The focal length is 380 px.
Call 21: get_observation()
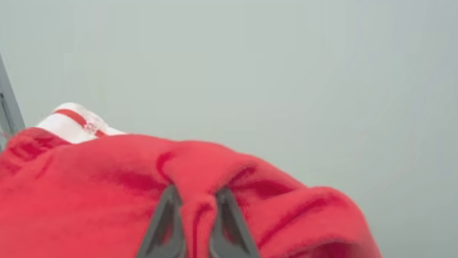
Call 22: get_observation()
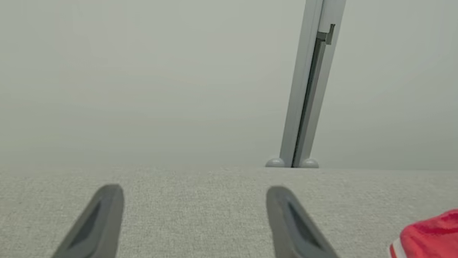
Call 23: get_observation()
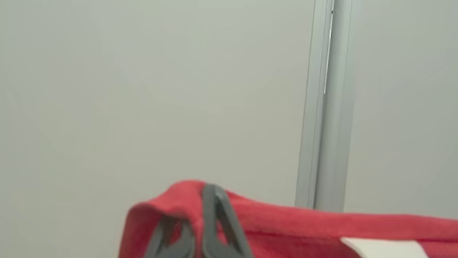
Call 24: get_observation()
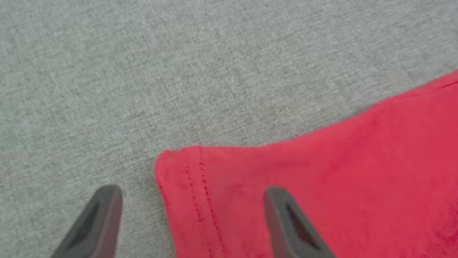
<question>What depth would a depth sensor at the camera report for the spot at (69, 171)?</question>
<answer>about 14.6 centimeters</answer>
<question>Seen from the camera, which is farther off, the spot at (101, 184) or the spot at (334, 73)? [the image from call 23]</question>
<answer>the spot at (334, 73)</answer>
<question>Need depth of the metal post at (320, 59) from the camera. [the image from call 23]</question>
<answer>about 56.0 centimeters</answer>
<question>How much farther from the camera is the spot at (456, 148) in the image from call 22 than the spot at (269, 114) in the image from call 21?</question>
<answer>17.8 centimeters</answer>
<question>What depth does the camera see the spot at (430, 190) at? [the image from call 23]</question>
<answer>about 58.2 centimeters</answer>
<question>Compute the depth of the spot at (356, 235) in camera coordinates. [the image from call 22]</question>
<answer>about 32.3 centimeters</answer>
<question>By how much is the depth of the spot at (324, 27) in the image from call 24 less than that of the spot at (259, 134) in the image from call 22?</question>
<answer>57.3 centimeters</answer>
